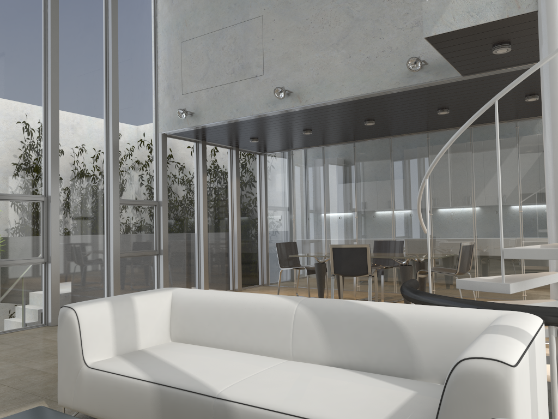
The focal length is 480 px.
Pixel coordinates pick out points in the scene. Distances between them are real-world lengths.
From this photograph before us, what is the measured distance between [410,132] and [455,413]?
6890mm

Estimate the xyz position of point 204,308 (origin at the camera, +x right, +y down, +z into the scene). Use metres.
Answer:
(-0.50, 0.67, 3.26)

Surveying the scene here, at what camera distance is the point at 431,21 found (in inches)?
157

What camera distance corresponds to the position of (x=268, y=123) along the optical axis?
280 inches

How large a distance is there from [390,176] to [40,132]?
546cm

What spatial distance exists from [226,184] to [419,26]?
474 centimetres

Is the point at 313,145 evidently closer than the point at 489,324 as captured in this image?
No

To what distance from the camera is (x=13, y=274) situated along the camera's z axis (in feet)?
18.8

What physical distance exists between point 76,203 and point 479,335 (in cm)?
575

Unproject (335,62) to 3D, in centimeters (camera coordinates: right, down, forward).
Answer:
(69, -179, 589)

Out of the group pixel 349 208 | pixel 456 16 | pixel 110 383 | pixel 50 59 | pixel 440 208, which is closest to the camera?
pixel 110 383

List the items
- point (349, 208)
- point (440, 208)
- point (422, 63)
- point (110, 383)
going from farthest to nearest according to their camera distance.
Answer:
point (349, 208)
point (440, 208)
point (422, 63)
point (110, 383)

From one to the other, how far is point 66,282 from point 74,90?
2556 mm

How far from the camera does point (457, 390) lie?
64.5 inches

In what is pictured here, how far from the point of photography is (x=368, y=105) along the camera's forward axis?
6.19 m

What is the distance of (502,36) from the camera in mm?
4007

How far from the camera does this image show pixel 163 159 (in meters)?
7.60

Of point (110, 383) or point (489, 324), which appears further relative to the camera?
point (110, 383)

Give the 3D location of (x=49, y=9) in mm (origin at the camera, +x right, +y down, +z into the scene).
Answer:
(-2916, -2542, 6150)

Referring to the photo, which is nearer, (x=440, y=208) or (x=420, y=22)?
(x=420, y=22)

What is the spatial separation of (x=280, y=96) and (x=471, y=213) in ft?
12.0

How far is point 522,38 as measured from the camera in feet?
13.3

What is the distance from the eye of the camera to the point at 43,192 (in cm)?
608
